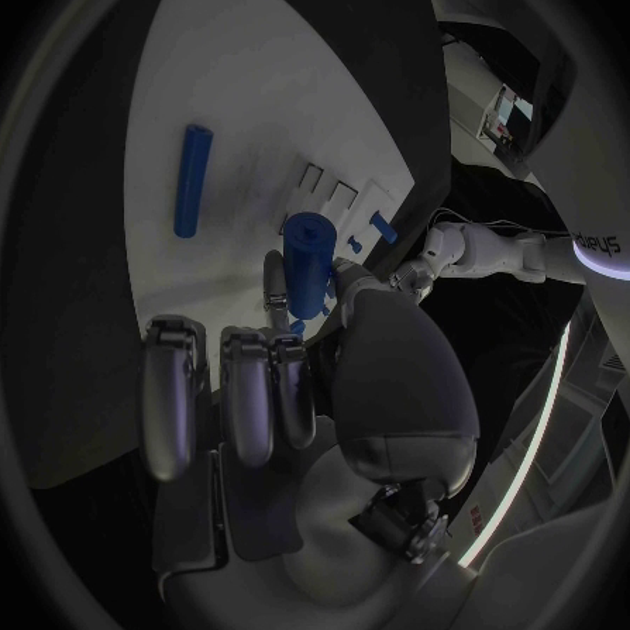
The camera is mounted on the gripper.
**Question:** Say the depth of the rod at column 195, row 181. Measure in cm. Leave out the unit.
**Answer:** 7.6

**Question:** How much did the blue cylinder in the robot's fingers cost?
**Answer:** I can't tell from the photo.

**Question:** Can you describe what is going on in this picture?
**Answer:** A dark robotic hand is holding a blue cylinder over a pale work surface with other blue parts lying on it. A white robot arm reaches in from the right side. The view is dim and has the curved look of a wide-angle lens.

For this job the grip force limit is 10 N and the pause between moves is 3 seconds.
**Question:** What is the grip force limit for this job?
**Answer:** 10 N

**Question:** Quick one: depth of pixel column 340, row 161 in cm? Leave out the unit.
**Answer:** 15.5

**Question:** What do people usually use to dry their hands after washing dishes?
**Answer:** A kitchen towel.

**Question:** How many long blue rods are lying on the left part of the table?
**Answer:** There is one long blue rod there.

